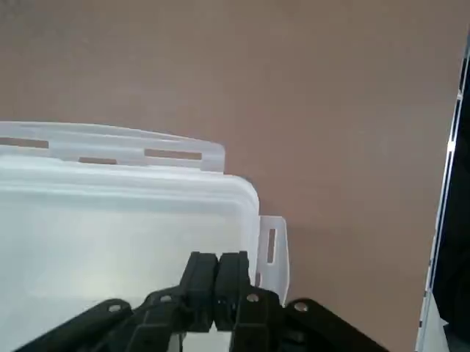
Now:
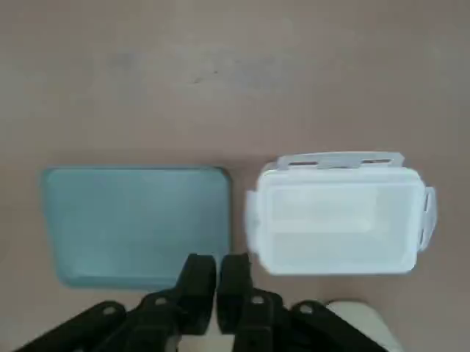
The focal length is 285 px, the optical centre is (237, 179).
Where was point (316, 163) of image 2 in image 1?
[48, 145]
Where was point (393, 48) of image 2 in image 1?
[250, 19]
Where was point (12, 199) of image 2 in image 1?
out of view
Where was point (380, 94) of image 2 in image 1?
[231, 80]
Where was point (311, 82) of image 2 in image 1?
[124, 45]
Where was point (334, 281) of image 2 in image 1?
out of view
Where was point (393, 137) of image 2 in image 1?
[251, 148]
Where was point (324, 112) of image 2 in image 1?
[143, 95]
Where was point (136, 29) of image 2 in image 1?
out of view
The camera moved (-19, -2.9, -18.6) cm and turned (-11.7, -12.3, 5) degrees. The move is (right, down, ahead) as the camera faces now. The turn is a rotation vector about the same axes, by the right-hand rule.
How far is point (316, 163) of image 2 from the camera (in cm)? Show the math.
Same point in image 1: (48, 145)
Lens distortion: small
Without the rotation = (48, 145) rotated by (11.7, 12.3, -5) degrees = (117, 104)
Disparity in x = 117 - 316 = -199 px
Pixels from centre = 117 - 237 = -120 px
Depth = (focal length * move right - pixels from centre * move ahead) / disparity = (285 * (-19) - (-120) * (-18.6)) / (-199) = (-5415 - 2232) / (-199) = -7647 / (-199) = 38.4 cm
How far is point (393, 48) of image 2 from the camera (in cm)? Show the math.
Same point in image 1: (250, 19)
Lens distortion: small
Without the rotation = (250, 19) rotated by (11.7, 12.3, -5) degrees = (300, -80)
Disparity in y = -80 - 48 = -128 px
Pixels from centre = -80 - 179 = -259 px
Depth = (focal length * move down - pixels from centre * move ahead) / disparity = (285 * (-2.9) - (-259) * (-18.6)) / (-128) = (-826.5 - 4817.4) / (-128) = -5643.9 / (-128) = 44.1 cm
